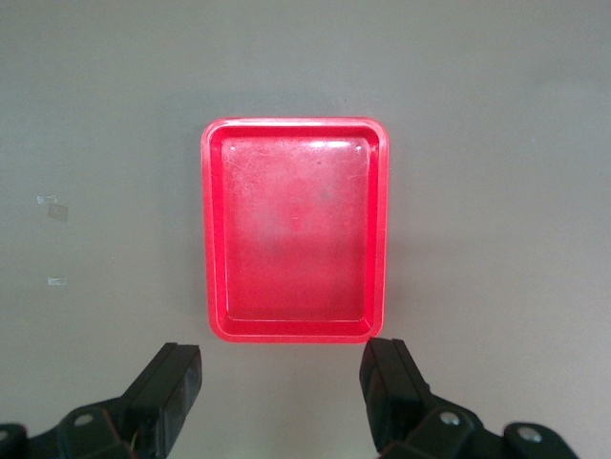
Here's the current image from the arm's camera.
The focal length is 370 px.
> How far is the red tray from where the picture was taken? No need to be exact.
559 millimetres
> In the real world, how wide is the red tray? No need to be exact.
265 millimetres
